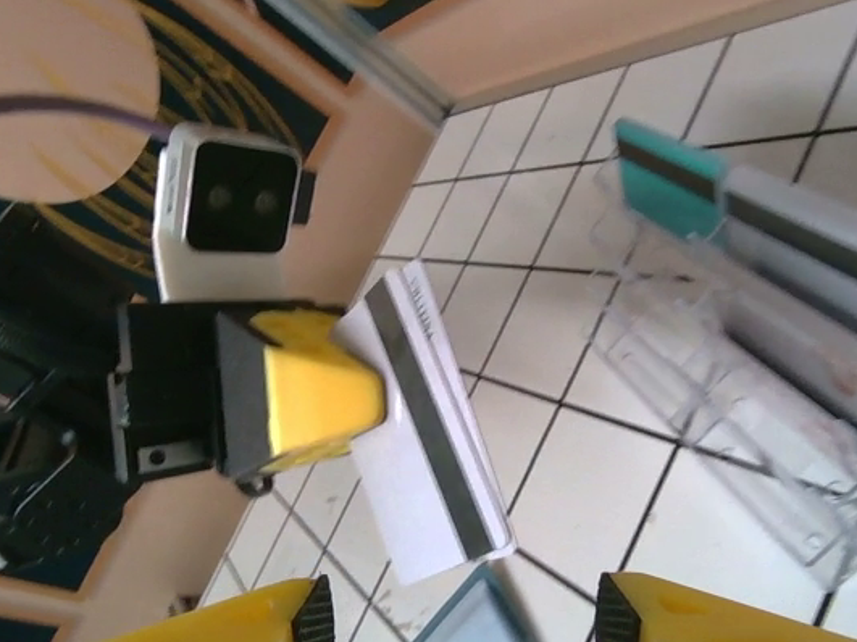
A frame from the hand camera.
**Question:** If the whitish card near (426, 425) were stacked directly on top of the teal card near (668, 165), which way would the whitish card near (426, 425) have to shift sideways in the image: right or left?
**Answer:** Right.

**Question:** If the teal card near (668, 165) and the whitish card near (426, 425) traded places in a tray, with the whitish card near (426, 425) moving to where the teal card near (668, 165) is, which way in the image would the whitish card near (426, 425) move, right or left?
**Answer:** Right.

